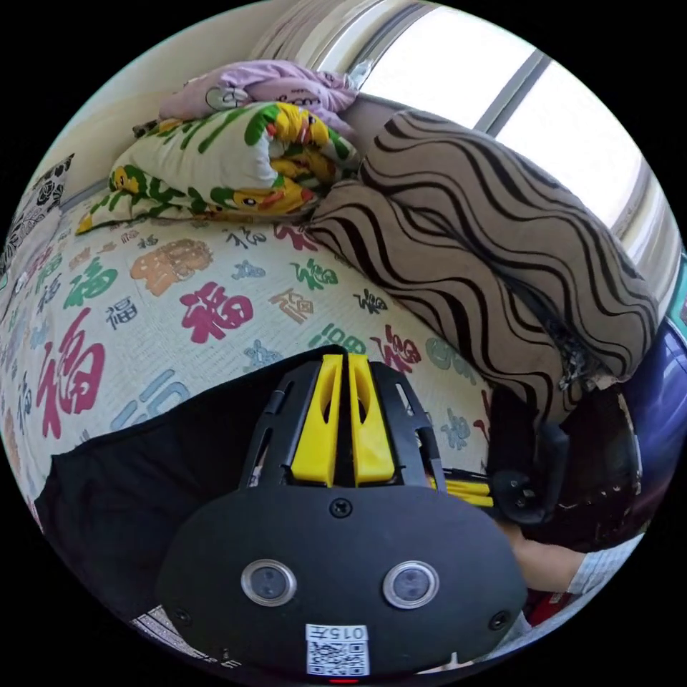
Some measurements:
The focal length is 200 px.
> What is the distance between the camera and pixel (202, 370)?
~25.3 centimetres
> What is the distance between the camera and pixel (412, 279)?
~50.5 centimetres
> What is the distance between the camera and pixel (237, 317)?
~32.8 centimetres
> What is the distance between the camera and pixel (189, 300)?
~30.0 centimetres
> What is the distance between the camera and pixel (498, 243)?
~37.8 centimetres
> What is the distance between the camera and pixel (184, 441)?
~19.7 centimetres
> Estimate the camera's range to pixel (491, 444).
~38.8 centimetres
> Pixel (189, 300) to pixel (412, 279), how far?
~52.5 centimetres
